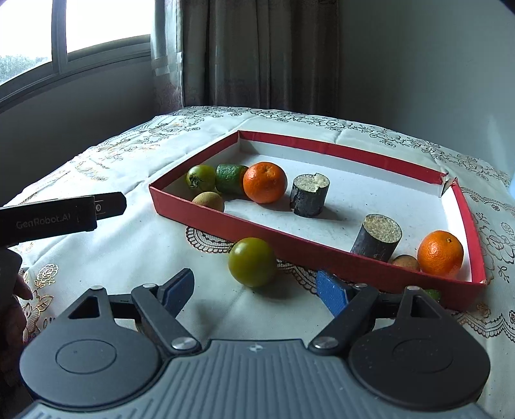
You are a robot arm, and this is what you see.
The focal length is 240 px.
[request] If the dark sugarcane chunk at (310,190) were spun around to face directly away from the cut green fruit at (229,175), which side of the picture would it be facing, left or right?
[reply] right
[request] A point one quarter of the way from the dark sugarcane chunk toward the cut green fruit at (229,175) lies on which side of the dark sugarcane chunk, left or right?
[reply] left
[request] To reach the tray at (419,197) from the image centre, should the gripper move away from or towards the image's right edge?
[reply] towards
